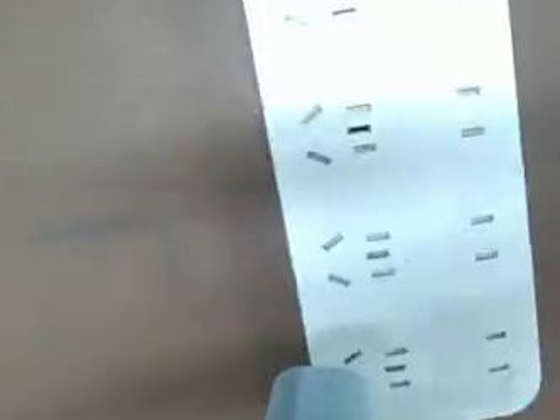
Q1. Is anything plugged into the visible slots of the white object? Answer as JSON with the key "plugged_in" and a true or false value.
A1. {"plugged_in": false}

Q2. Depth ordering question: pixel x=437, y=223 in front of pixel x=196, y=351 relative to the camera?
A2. Yes.

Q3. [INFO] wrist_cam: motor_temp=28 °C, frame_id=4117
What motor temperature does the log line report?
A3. 28 °C

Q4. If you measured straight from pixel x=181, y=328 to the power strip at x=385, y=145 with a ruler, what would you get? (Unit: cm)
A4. Roughly 10.4 cm.

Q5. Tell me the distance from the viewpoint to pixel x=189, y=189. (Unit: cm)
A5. Roughly 24.1 cm.

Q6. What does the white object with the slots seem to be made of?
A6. Hard plastic

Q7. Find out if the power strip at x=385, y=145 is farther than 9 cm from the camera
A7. Yes.

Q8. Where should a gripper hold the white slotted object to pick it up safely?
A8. By its outer sides, away from the slots

